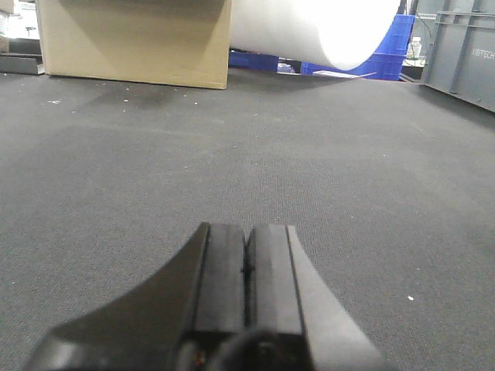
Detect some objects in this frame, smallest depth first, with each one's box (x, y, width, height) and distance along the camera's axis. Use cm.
cardboard box: [37, 0, 194, 89], 94.1 cm
gray plastic crate: [423, 12, 72, 99], 105.0 cm
white paper roll: [230, 0, 170, 70], 106.6 cm
blue plastic crate: [229, 51, 49, 21], 131.9 cm
blue plastic crate: [375, 15, 40, 40], 151.1 cm
blue plastic crate: [301, 53, 104, 27], 153.6 cm

